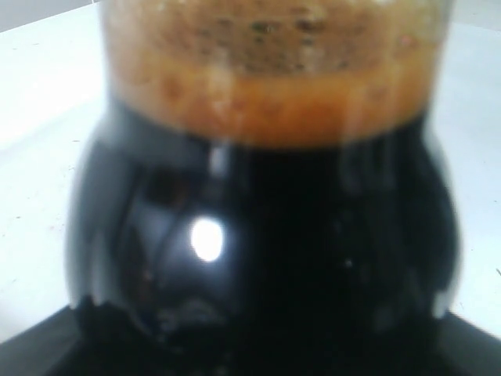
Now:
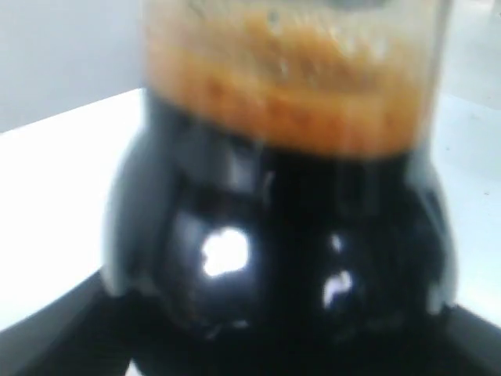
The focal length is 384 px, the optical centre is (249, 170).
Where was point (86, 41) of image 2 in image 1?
out of view
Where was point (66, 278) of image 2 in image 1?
[27, 117]
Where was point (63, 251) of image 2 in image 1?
[23, 105]
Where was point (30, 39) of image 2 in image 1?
out of view
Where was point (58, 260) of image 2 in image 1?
[20, 110]
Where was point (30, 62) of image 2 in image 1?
out of view
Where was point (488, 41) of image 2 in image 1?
out of view
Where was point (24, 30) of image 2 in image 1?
out of view
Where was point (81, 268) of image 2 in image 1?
[37, 112]
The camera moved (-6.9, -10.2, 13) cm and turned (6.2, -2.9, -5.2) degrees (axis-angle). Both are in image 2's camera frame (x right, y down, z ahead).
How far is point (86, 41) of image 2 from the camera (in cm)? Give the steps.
Match in image 1: out of view, so can't triangulate
Depth by eye: about 75.5 cm
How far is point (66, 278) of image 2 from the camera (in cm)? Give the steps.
Match in image 1: (27, 117)
Lens distortion: small
With the camera's turn undone = (27, 117) rotated by (-6.2, 2.9, 5.2) degrees = (58, 141)
Shift in y = 141 - 278 = -137 px
Pixels from centre = 141 - 170 = -29 px
Depth = (focal length * move down - pixels from centre * move ahead) / shift = (384 * (-10.2) - (-29) * 13) / (-137) = (-3916.8 - (-377)) / (-137) = -3539.8 / (-137) = 25.8 cm
